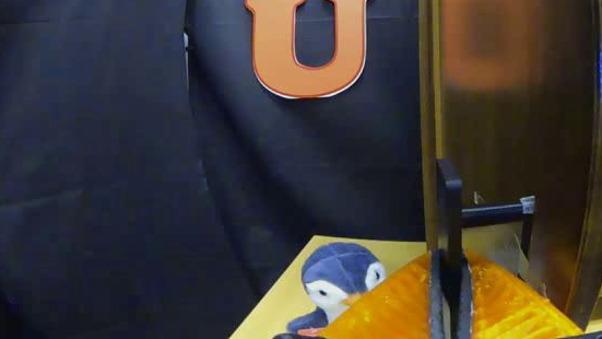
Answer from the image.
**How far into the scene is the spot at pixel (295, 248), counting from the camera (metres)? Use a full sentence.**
The depth of the spot at pixel (295, 248) is 0.93 metres.

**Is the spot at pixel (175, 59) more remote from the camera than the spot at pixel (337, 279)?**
yes

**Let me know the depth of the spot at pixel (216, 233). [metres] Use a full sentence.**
In camera coordinates, the spot at pixel (216, 233) has a depth of 0.84 metres.

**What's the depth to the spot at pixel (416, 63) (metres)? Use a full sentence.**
The spot at pixel (416, 63) appears at a camera distance of 0.66 metres.

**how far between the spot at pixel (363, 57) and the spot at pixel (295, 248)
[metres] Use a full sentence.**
From the spot at pixel (363, 57) to the spot at pixel (295, 248) it is 0.58 metres.

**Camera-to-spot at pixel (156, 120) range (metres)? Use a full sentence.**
Along the camera's viewing axis, the spot at pixel (156, 120) is 0.70 metres out.

